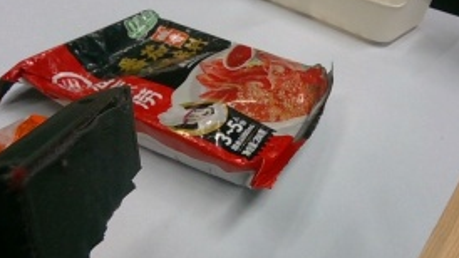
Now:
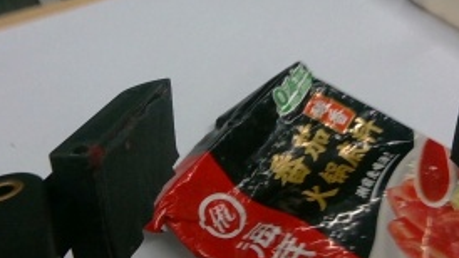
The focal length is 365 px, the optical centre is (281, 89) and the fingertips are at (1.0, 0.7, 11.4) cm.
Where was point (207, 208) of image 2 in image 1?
[60, 78]
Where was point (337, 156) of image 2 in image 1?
[171, 56]
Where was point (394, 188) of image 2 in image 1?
[206, 62]
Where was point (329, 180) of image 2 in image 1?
[161, 65]
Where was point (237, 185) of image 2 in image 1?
[87, 67]
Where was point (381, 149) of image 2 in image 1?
[204, 51]
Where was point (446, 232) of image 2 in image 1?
[236, 75]
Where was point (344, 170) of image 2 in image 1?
[174, 61]
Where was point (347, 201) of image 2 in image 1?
[169, 68]
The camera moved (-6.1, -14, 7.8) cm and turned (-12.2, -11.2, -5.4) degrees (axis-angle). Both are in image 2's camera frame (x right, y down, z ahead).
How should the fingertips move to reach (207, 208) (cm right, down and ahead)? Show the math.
Same point in image 1: (60, 78)
Lens distortion: small
With the camera's turn undone = (60, 78) rotated by (12.2, 11.2, 5.4) degrees = (148, -14)
Disparity in y = -14 - 208 = -222 px
Pixels from centre = -14 - 89 = -103 px
Depth = (focal length * move down - pixels from centre * move ahead) / disparity = (365 * (-14) - (-103) * 7.8) / (-222) = (-5110 - (-803.4)) / (-222) = -4306.6 / (-222) = 19.4 cm
Right of the camera = (x - centre x) * depth / focal length = (207 - 281) * 19.4 / 365 = -3.9 cm
Down from the camera = (y - centre y) * depth / focal length = (208 - 89) * 19.4 / 365 = 6.3 cm
From the fingertips = (right, down, depth) - fingertips = (-3.9, 6.3, 19.4) - (1.0, 0.7, 11.4) = (-4.9, 5.6, 8.0) cm
Would closing now pinch that exact spot? no
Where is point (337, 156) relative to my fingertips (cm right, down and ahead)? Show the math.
Same point in image 1: (171, 56)
Lens distortion: small
With the camera's turn undone = (171, 56) rotated by (12.2, 11.2, 5.4) degrees = (250, -30)
Disparity in y = -30 - 156 = -186 px
Pixels from centre = -30 - 89 = -119 px
Depth = (focal length * move down - pixels from centre * move ahead) / disparity = (365 * (-14) - (-119) * 7.8) / (-186) = (-5110 - (-928.2)) / (-186) = -4181.8 / (-186) = 22.5 cm
Right of the camera = (x - centre x) * depth / focal length = (337 - 281) * 22.5 / 365 = 3.5 cm
Down from the camera = (y - centre y) * depth / focal length = (156 - 89) * 22.5 / 365 = 4.1 cm
From the fingertips = (right, down, depth) - fingertips = (3.5, 4.1, 22.5) - (1.0, 0.7, 11.4) = (2.5, 3.4, 11.1) cm
Would closing now pinch that exact spot? no
